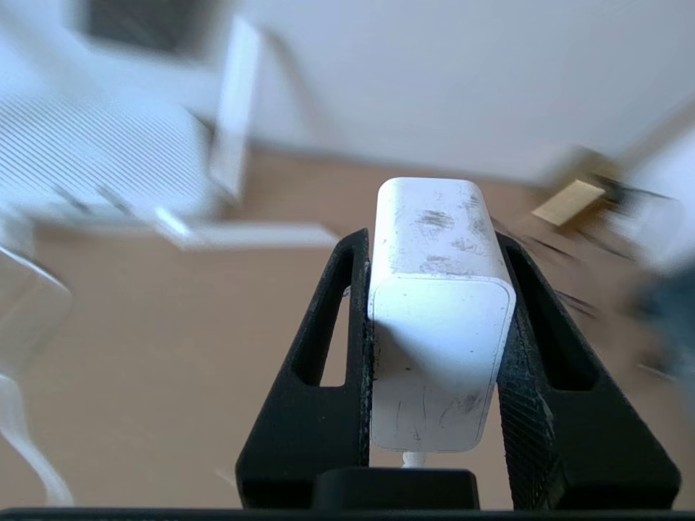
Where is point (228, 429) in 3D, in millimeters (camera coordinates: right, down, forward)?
(-99, 142, 402)

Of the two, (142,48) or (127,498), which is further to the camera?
(142,48)

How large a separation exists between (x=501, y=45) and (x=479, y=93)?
0.071 meters

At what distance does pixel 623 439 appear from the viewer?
0.221 ft

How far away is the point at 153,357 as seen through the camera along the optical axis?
40.2 cm

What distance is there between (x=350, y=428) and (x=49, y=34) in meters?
0.444

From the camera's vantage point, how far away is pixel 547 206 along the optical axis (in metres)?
0.769

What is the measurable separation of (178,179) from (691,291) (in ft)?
2.553

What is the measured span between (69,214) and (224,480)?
25.1cm

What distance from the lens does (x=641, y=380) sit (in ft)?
2.338

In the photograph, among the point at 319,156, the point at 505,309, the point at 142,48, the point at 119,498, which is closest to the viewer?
the point at 505,309

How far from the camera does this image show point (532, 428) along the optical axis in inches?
3.06

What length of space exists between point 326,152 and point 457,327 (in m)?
0.528

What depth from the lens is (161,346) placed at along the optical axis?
16.07 inches

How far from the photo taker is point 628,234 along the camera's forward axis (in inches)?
35.07

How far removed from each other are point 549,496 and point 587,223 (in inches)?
30.49

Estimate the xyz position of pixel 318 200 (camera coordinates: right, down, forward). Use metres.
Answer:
(-0.033, -0.071, 0.567)

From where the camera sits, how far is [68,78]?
426 millimetres

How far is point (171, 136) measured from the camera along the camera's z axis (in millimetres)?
462

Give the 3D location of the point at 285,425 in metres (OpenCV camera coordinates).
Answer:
(-0.009, 0.025, 0.073)

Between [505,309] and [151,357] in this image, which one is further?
[151,357]

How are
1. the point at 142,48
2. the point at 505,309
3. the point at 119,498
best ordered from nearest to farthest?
the point at 505,309
the point at 119,498
the point at 142,48

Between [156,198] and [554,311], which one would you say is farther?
[156,198]
